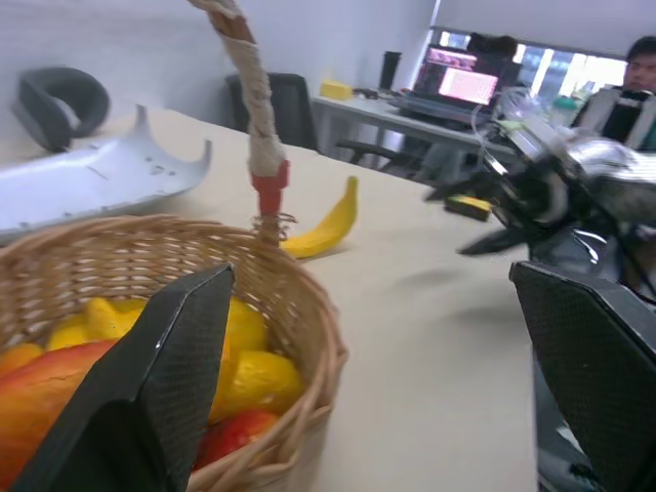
Prompt: What distance is the spot at pixel (146,154) from the camera at? Round it.
Response: ~22 inches

Prompt: Give an estimate of the distance between the spot at pixel (126,335) and the spot at pixel (88,174). Round it.
Response: ~20 inches

Prompt: I'd like to know which is nearer the camera: the spot at pixel (126,335) or the spot at pixel (70,318).
Response: The spot at pixel (126,335)

Prompt: How far is the spot at pixel (90,260) from me, looking through this camera? Round it.
Response: ~10 inches

Prompt: Please report the distance between the lens and the spot at pixel (88,174). Round it.
Response: ~20 inches

